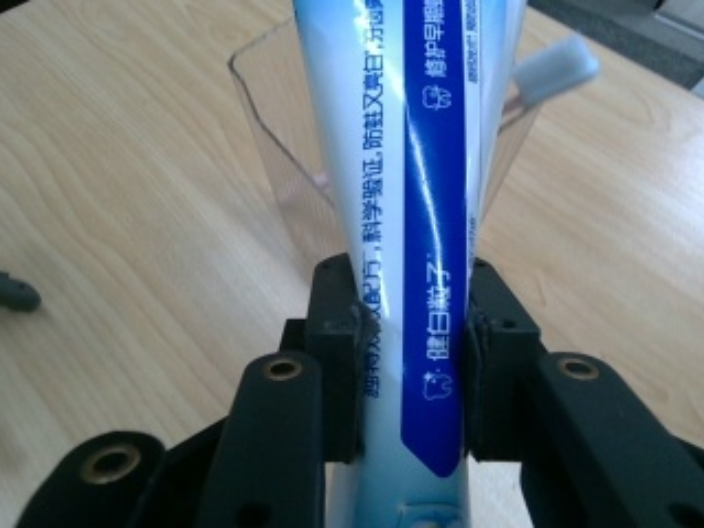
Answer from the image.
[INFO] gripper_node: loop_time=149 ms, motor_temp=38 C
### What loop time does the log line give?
149 ms

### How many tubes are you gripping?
You are gripping one tube.

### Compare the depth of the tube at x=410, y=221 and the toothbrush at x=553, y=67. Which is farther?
the toothbrush

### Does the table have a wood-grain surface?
Yes, the table has a light wood-grain surface.

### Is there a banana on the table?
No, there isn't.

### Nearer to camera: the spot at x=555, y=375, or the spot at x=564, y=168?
the spot at x=555, y=375

